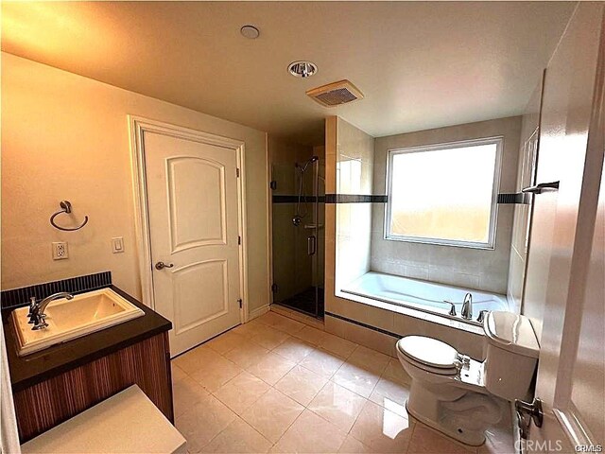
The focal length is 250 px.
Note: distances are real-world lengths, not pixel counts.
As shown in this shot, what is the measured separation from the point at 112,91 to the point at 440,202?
3.12m

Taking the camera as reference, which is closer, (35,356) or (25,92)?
(35,356)

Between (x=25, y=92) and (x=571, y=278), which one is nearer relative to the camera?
(x=571, y=278)

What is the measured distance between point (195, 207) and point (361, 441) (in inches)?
83.1

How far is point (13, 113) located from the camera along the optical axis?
137cm

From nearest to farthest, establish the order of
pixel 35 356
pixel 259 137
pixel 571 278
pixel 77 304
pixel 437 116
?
1. pixel 571 278
2. pixel 35 356
3. pixel 77 304
4. pixel 437 116
5. pixel 259 137

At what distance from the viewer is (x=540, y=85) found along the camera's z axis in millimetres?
1552

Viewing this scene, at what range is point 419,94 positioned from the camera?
1813mm

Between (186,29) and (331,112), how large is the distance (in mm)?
1343

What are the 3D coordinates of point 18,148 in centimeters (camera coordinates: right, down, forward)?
(-159, -44, 140)

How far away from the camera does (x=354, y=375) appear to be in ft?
6.62

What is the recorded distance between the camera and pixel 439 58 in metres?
1.35

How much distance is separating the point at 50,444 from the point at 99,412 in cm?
15

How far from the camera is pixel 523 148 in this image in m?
2.07

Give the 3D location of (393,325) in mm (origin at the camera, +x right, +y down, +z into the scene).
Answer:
(818, 886, 2238)

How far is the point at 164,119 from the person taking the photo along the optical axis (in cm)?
200

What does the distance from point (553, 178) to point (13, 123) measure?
2.75 meters

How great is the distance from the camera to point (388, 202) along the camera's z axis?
10.3 ft

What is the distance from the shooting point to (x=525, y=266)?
1.65 m

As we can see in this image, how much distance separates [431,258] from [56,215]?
3297 millimetres

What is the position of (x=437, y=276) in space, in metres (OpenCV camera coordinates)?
(1.53, 0.56, 2.83)

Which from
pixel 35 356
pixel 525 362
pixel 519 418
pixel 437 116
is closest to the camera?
pixel 519 418

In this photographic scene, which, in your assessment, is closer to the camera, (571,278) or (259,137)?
(571,278)
